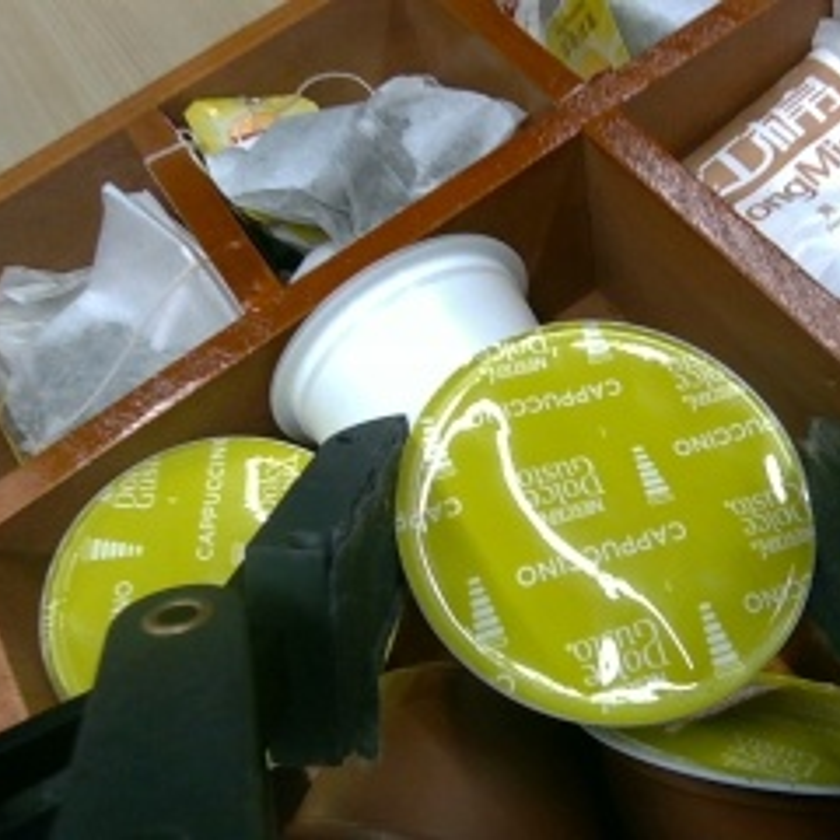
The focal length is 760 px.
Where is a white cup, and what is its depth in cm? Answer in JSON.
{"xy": [432, 306], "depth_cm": 12.1}
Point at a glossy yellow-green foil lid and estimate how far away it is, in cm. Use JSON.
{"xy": [607, 544], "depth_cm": 8.2}
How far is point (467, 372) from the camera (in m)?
0.090
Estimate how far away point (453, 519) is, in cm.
8.4
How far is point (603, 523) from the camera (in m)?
0.083
